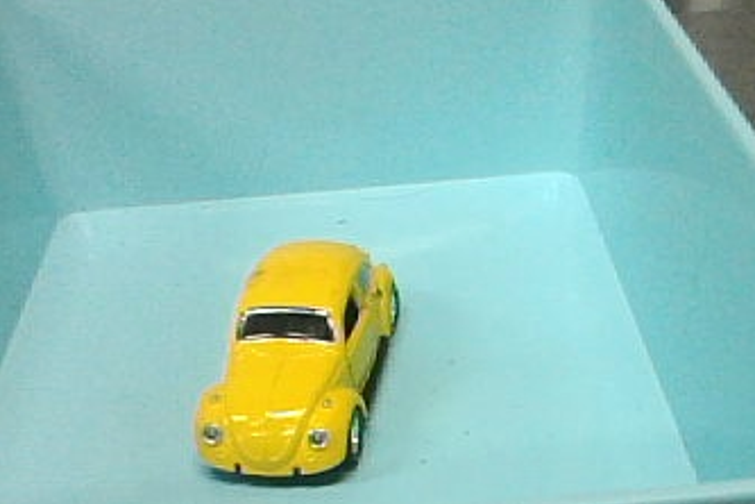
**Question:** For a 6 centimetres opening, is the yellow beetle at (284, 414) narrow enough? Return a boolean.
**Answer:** True

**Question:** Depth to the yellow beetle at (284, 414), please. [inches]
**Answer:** Approximately 12.5 inches.

